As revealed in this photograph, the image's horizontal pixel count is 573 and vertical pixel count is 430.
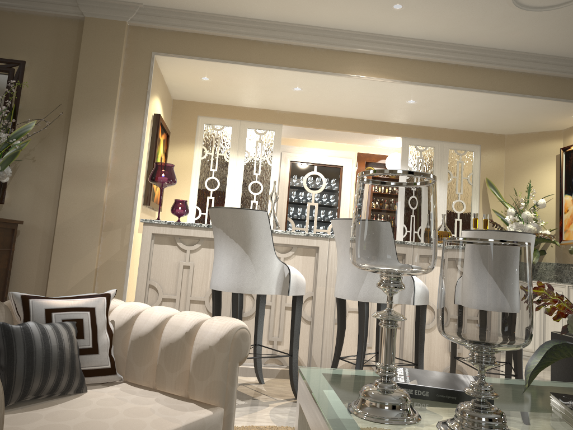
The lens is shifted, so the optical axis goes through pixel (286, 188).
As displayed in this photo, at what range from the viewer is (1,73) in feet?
11.2

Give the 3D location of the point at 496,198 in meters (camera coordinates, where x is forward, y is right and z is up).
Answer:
(4.82, 2.04, -0.10)

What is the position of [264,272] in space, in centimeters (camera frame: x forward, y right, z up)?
(242, -11, -41)

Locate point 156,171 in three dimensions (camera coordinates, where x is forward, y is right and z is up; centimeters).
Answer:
(319, -84, 11)

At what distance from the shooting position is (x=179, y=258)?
9.81 feet

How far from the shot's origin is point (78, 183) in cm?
332

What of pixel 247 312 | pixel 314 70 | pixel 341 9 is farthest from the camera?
pixel 314 70

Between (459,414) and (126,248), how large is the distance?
2588mm

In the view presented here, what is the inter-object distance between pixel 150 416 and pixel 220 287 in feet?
4.27

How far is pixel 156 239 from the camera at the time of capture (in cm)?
299

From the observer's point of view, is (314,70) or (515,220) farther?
(515,220)

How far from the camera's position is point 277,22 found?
3601 millimetres

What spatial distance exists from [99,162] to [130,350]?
2219 millimetres

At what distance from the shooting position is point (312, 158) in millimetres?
6214

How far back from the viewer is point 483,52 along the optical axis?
3761 mm

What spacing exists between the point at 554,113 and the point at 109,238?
3666 mm

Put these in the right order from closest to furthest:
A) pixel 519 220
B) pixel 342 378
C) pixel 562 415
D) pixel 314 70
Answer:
pixel 562 415
pixel 314 70
pixel 519 220
pixel 342 378

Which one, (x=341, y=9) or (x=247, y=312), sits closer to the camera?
(x=247, y=312)

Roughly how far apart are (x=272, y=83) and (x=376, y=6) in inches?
41.9

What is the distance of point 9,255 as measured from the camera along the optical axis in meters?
3.18

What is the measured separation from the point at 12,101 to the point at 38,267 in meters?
1.15

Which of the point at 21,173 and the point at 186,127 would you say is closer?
the point at 21,173

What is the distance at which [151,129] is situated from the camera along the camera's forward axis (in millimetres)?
3721
